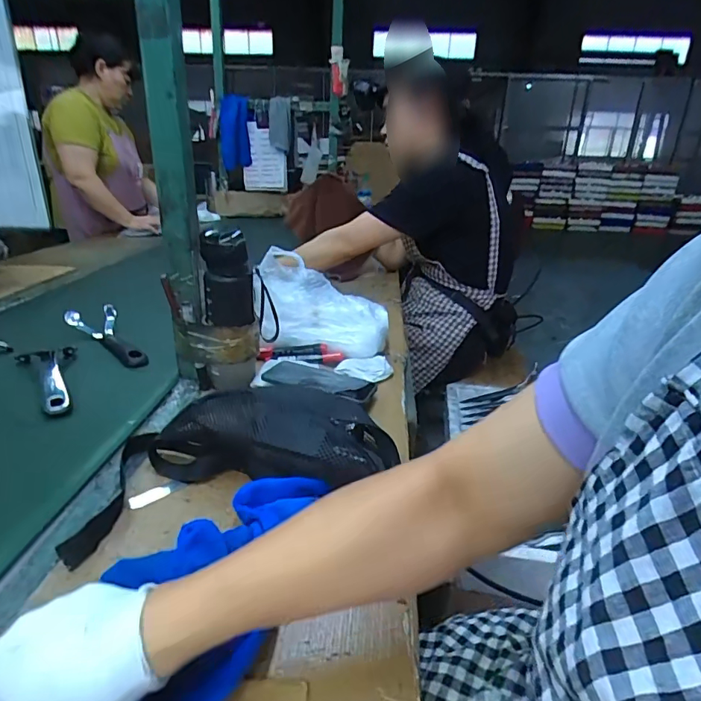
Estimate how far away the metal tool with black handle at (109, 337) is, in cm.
83.8
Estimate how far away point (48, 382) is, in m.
0.699
